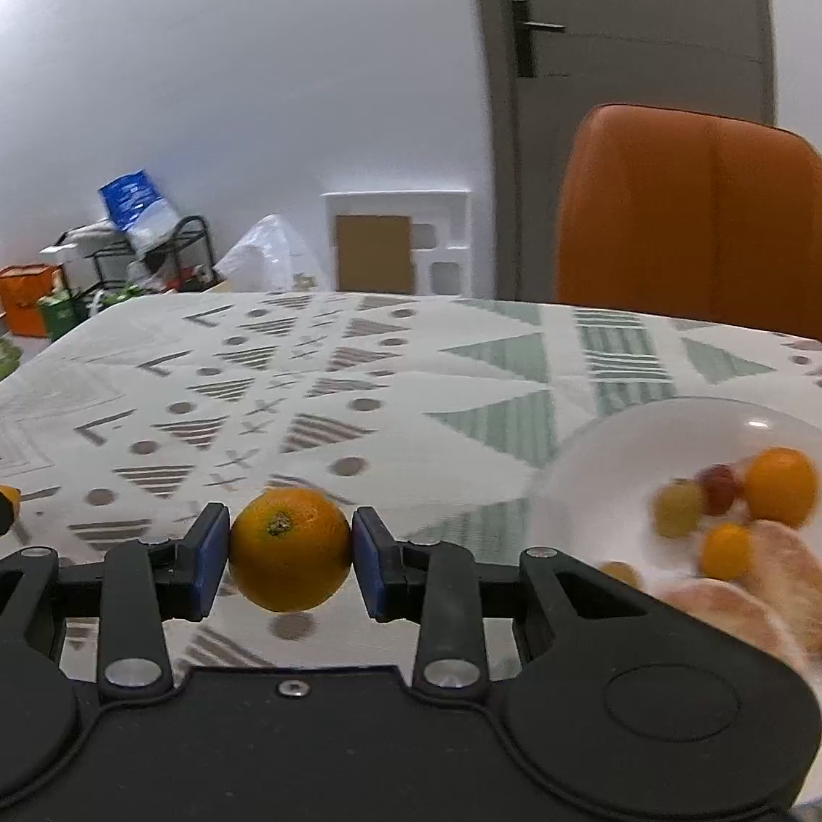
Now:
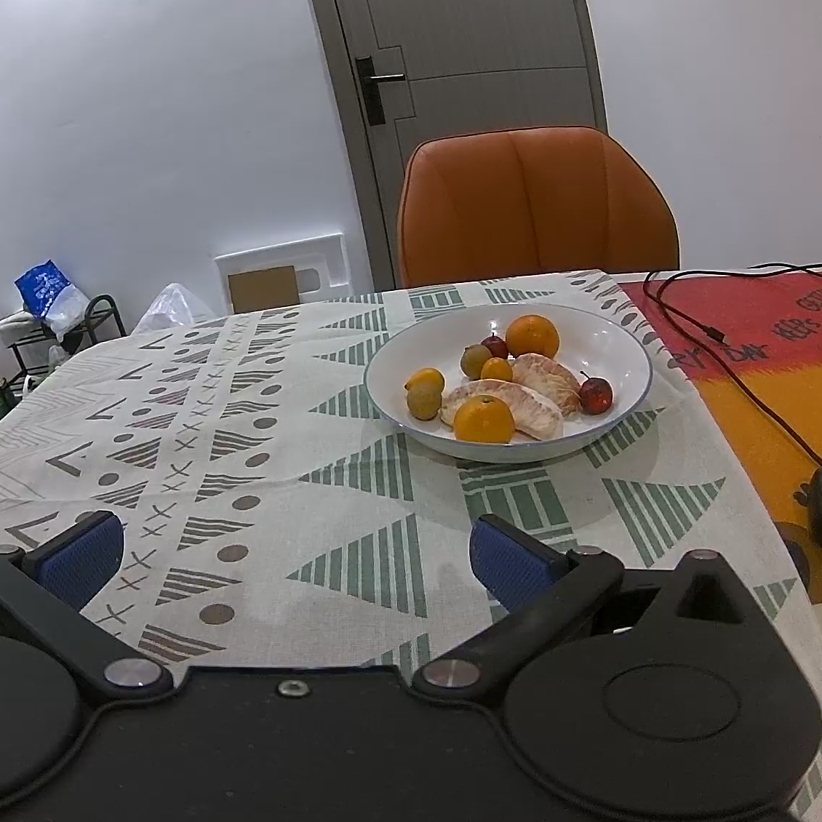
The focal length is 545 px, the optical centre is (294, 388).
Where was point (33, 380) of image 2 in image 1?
[105, 296]
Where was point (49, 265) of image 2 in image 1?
[140, 175]
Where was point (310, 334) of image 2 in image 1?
[424, 357]
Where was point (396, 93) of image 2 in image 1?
[551, 46]
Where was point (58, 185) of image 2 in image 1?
[159, 92]
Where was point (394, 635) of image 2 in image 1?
out of view
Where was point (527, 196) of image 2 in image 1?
[717, 202]
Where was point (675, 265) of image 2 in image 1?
out of view
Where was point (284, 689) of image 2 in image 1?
on the gripper
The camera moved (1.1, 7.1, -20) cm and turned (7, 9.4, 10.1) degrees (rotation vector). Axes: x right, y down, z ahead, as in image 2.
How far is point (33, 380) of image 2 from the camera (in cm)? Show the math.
In image 1: (105, 296)
Lens distortion: too large to triangulate
Estimated depth: about 188.7 cm
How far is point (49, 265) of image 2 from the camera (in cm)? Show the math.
In image 1: (140, 175)
Lens distortion: too large to triangulate
Estimated depth: about 198.7 cm
